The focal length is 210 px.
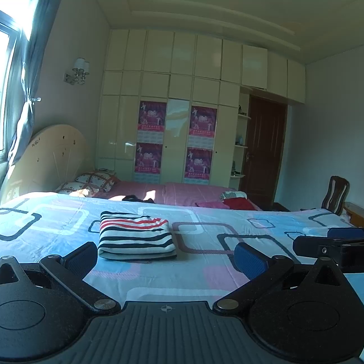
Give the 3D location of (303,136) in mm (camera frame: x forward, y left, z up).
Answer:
(3194, -2132, 829)

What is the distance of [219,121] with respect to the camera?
3.041 meters

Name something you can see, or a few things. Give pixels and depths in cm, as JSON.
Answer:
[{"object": "folded striped garment", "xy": [136, 235], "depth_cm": 56.6}, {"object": "patterned blue-and-pink bedspread", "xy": [26, 218], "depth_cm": 61.5}]

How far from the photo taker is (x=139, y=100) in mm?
2848

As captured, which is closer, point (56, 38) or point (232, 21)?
point (56, 38)

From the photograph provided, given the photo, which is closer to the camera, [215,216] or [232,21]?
[215,216]

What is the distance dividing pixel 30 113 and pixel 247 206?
6.174 ft

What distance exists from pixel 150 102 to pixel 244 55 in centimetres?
169.2

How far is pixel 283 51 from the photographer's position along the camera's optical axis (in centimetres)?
271.8

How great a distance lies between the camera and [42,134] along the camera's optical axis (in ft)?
4.421

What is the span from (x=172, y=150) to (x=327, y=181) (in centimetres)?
238.3

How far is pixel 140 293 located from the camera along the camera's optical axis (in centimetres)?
39.8

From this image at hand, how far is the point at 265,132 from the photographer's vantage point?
3604 mm

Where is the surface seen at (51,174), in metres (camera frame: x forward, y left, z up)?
(1.550, 1.108, 0.079)

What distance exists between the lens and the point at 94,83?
238.9cm

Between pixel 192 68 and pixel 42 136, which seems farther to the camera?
pixel 192 68

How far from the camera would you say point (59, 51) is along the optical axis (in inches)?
54.31

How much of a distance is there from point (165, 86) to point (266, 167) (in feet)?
7.586
